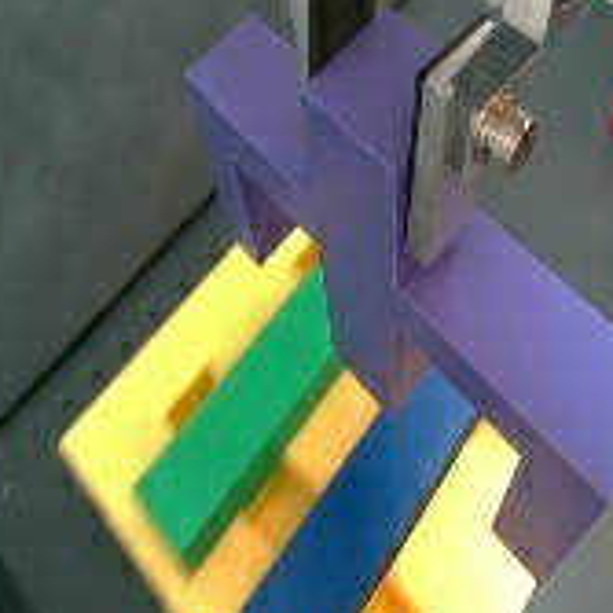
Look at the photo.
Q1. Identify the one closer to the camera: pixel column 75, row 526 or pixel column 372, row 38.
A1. Pixel column 372, row 38

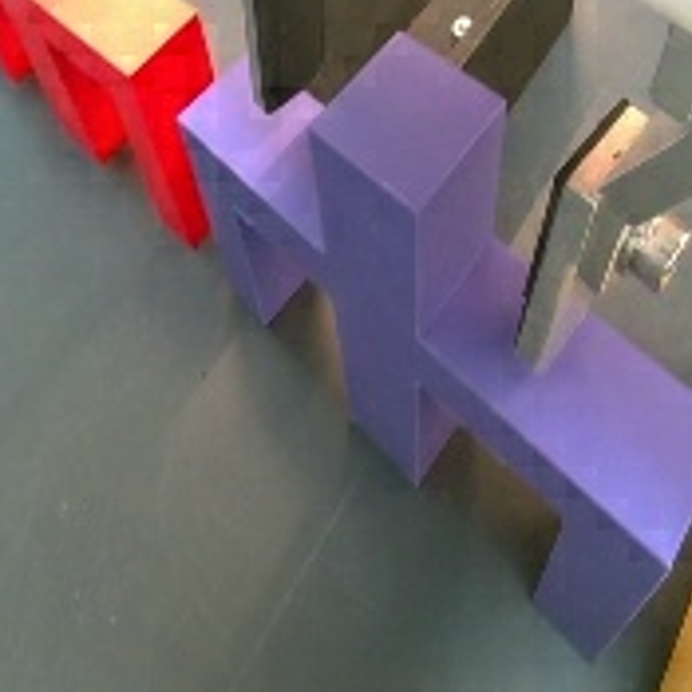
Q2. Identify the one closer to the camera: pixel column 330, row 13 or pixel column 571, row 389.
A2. Pixel column 571, row 389

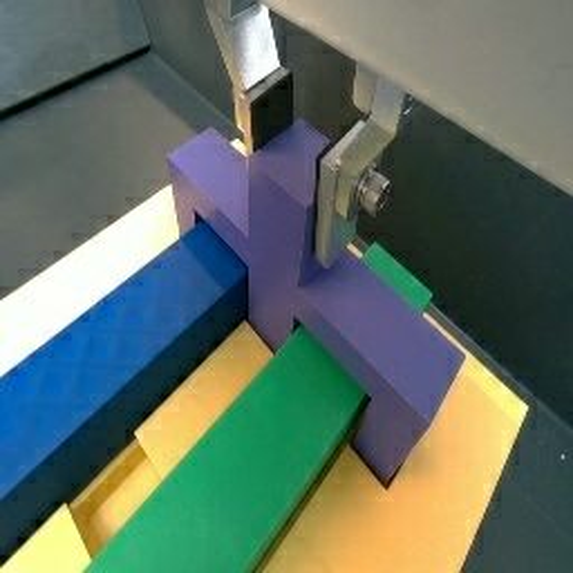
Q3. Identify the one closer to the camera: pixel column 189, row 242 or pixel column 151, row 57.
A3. Pixel column 189, row 242

